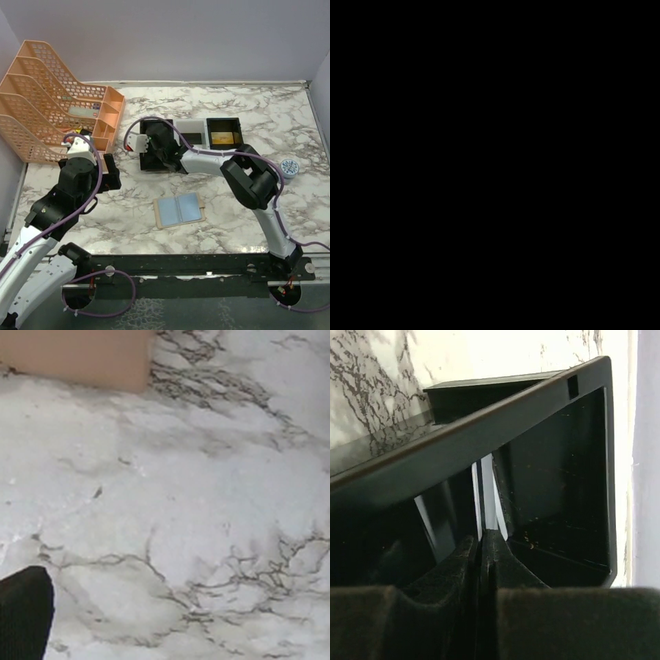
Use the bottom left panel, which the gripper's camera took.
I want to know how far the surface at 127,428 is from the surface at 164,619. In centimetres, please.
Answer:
Approximately 9.6 centimetres
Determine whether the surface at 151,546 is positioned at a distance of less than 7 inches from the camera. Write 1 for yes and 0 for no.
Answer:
0
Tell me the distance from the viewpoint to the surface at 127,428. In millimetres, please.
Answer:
Approximately 348 millimetres
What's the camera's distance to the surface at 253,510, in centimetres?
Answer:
Approximately 34.2 centimetres
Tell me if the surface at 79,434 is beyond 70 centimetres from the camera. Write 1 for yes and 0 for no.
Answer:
0
